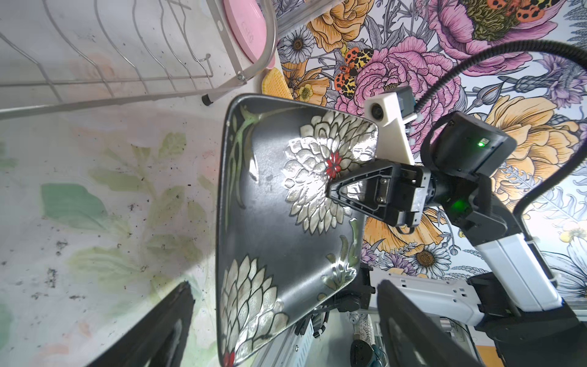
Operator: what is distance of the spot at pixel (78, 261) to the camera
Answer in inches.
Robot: 6.4
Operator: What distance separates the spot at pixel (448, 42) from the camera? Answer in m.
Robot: 0.597
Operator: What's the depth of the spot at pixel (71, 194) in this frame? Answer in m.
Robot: 0.169
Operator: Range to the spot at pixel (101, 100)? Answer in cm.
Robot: 20.3
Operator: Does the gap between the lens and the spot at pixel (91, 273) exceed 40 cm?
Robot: nope
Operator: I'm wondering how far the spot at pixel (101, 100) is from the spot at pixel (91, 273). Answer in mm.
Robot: 150
